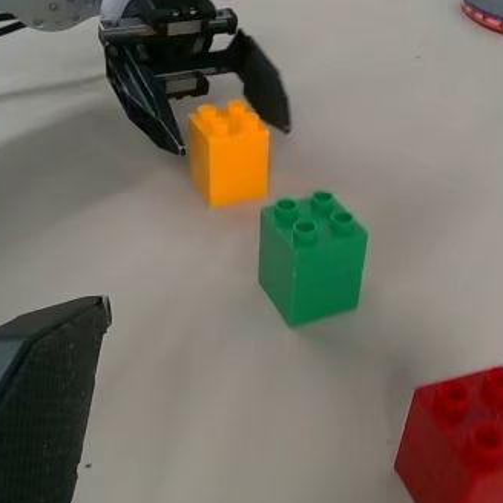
Give me the width of the small green studded plastic brick @ (312, 243), please. Report lengths in mm.
43
For a two-finger grasp, how wide is the yellow-orange cube @ (230, 140)? Report lengths in mm.
38
How far from the red cube @ (479, 459) is the yellow-orange cube @ (230, 140)? Report lengths in mm.
191
